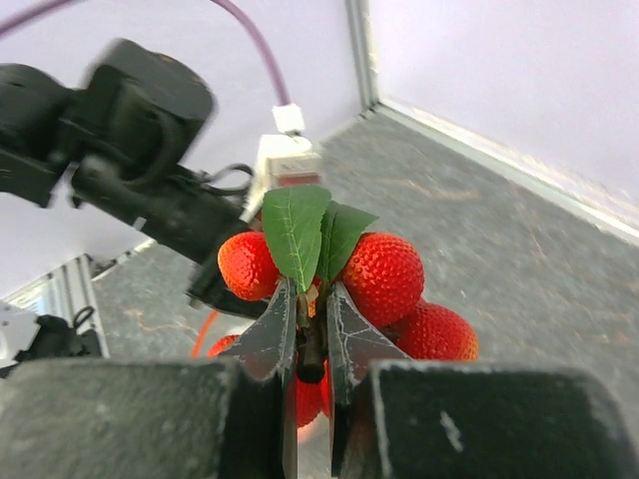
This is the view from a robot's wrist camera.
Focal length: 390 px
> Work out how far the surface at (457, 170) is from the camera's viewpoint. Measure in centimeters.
around 70.6 centimetres
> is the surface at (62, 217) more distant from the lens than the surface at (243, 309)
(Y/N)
Y
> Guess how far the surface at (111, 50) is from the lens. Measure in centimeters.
around 22.0 centimetres
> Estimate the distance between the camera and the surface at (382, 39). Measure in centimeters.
around 81.9 centimetres
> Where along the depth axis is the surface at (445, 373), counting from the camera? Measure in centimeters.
around 3.3 centimetres
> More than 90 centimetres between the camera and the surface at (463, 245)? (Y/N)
N
